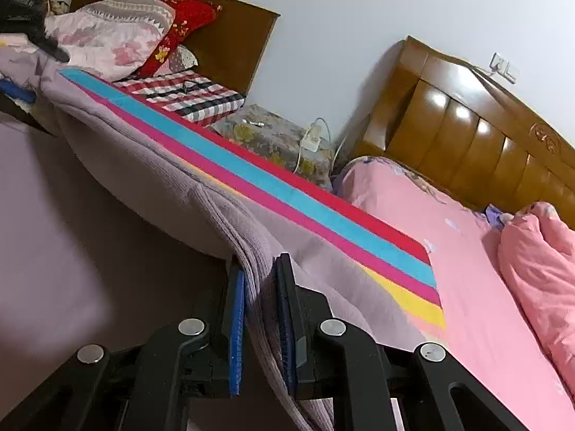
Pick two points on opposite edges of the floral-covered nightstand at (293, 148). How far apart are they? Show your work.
Physical size ≈ 47.3 cm
Opposite edges: (229, 115), (330, 167)
Size in pixels = √((330 - 229)² + (167 - 115)²) = 114 px
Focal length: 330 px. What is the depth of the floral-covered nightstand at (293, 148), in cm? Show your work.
Depth = focal length · physical size / size in pixels = 330 · 47.3 / 114 = 136.9 cm
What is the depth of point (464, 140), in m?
1.251
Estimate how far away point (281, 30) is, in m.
1.492
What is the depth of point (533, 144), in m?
1.170
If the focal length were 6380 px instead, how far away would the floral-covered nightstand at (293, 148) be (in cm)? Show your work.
Depth = focal length · physical size / size in pixels = 6380 · 47.3 / 114 = 2647.1 cm
